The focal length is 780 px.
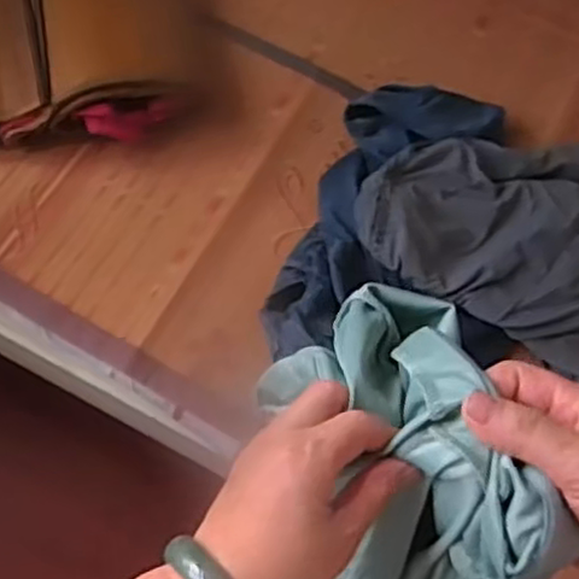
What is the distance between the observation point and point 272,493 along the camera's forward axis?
0.347 meters

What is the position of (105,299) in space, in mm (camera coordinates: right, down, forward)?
(-259, 14, 1075)

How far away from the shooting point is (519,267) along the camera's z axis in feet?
3.516

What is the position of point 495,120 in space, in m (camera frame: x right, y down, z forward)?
(0.303, -0.255, 1.237)

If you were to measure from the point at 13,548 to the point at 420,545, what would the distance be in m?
1.027

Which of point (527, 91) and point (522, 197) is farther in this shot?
point (527, 91)

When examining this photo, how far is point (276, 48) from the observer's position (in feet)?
4.166

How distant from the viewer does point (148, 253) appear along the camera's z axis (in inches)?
44.23

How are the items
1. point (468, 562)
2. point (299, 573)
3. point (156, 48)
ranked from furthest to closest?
point (156, 48), point (468, 562), point (299, 573)

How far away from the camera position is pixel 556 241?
1.105 meters

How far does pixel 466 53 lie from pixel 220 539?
115.8 centimetres

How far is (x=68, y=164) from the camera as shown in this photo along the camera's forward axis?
3.792ft

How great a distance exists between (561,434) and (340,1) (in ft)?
3.851

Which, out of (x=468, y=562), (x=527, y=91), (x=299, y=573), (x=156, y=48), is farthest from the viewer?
(x=527, y=91)

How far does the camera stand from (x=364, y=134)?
1.194 meters

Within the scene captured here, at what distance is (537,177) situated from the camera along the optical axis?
1225 mm

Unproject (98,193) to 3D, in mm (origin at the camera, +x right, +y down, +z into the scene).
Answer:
(-289, -145, 1154)

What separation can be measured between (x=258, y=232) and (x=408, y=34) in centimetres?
46.5

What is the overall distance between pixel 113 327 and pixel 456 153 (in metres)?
0.543

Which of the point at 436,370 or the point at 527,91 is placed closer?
the point at 436,370

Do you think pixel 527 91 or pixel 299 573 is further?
pixel 527 91

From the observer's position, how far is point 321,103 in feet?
4.178

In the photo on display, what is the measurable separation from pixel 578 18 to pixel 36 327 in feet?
3.408
